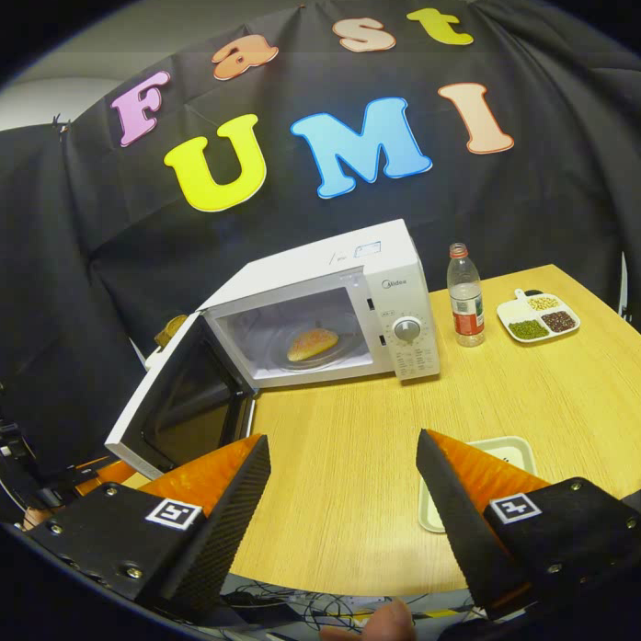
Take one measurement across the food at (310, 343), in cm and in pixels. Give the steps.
True size ≈ 11.7 cm
Opposite edges: (288, 353), (334, 333)
Size in the image = √((334 - 288)² + (353 - 333)²) = 50 px
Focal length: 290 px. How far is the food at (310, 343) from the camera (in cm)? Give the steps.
Depth = focal length × true size / size in the image = 290 × 11.7 / 50 = 67.9 cm
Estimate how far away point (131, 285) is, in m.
0.88
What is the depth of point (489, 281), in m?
0.72
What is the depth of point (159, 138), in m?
0.63
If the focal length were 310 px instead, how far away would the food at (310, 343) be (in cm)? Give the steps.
Depth = focal length × true size / size in the image = 310 × 11.7 / 50 = 72.5 cm
